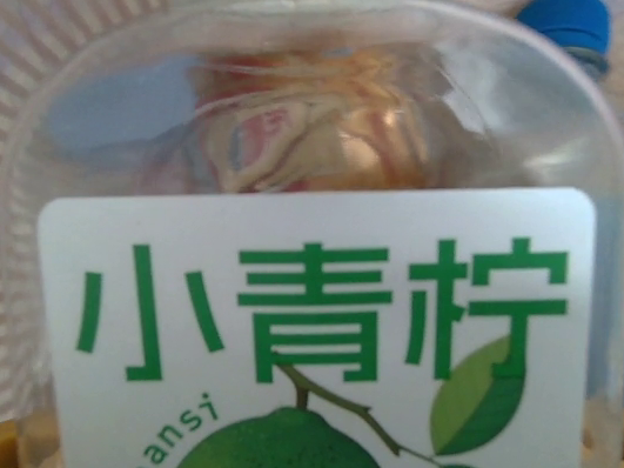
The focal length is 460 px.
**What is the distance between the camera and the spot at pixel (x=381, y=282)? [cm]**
5

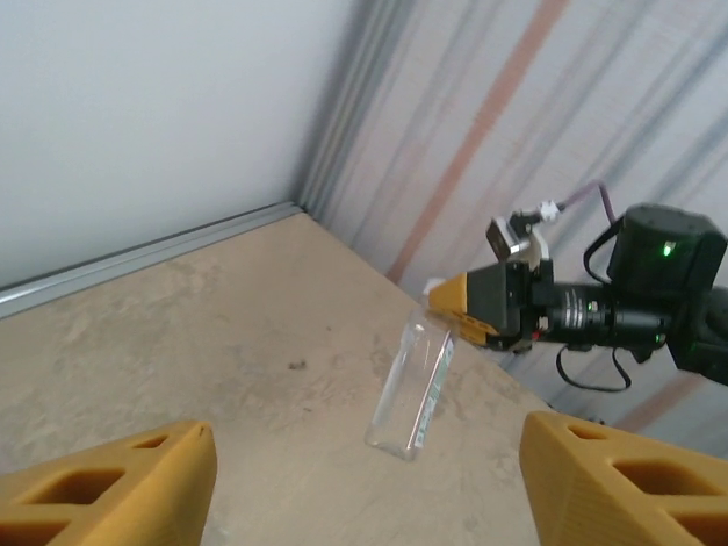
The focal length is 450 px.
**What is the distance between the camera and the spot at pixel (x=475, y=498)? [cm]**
61

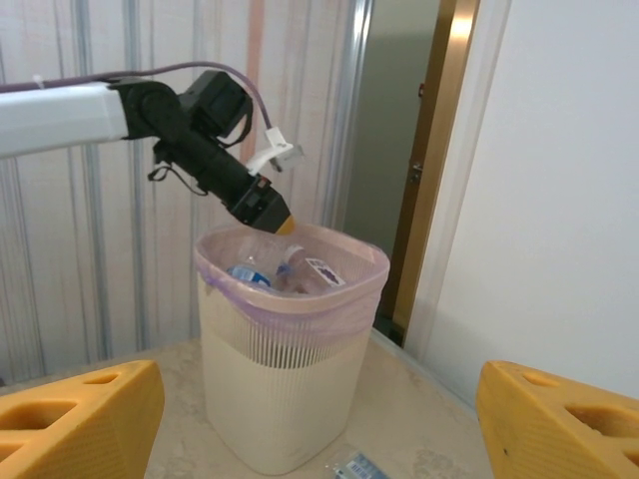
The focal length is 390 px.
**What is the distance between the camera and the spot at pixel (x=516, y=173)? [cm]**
71

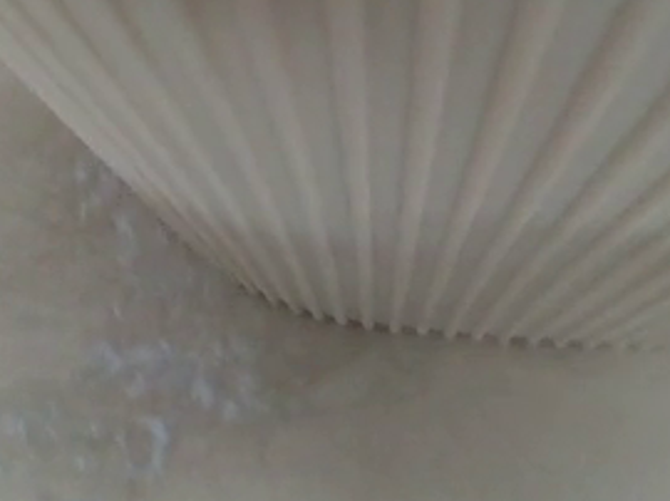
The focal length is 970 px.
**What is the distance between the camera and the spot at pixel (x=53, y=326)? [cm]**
20

